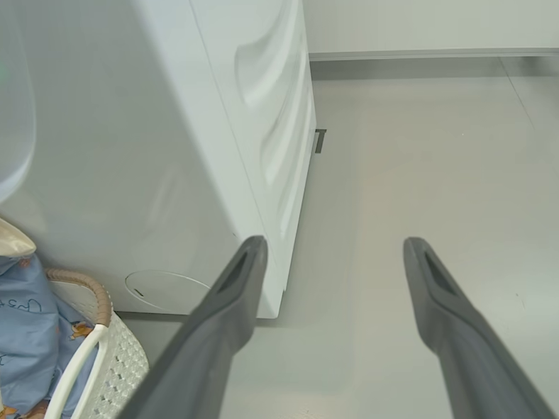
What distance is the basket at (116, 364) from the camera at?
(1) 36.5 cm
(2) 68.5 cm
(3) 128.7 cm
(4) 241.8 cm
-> 1
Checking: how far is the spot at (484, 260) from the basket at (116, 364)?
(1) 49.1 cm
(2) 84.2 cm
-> 1
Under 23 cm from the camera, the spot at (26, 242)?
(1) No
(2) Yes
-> 1
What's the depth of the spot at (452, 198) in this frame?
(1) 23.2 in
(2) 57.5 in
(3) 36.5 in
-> 1
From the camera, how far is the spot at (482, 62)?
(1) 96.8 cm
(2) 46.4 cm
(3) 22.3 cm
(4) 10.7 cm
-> 1
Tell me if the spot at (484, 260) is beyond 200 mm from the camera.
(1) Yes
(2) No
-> 1
